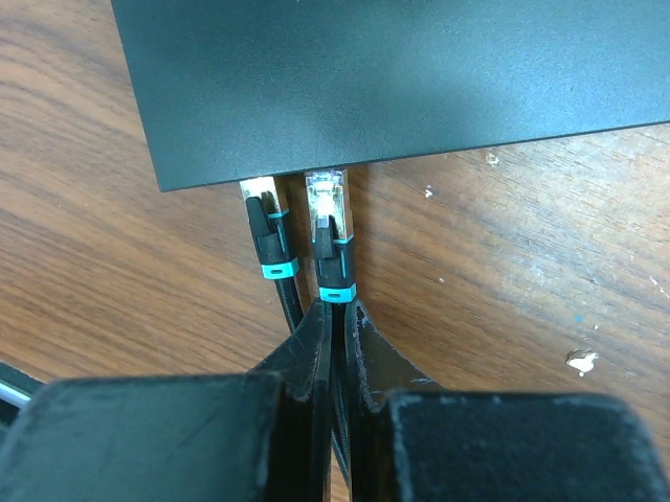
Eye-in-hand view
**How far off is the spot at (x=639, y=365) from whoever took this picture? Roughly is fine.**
~5 in.

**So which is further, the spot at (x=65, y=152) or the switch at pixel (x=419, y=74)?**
The spot at (x=65, y=152).

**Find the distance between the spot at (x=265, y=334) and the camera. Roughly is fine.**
~6 in.

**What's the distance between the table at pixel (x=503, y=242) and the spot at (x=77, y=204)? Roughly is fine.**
~6 in.

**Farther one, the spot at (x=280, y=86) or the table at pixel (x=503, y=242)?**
The table at pixel (x=503, y=242).

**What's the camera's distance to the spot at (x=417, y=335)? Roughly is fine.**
~6 in.

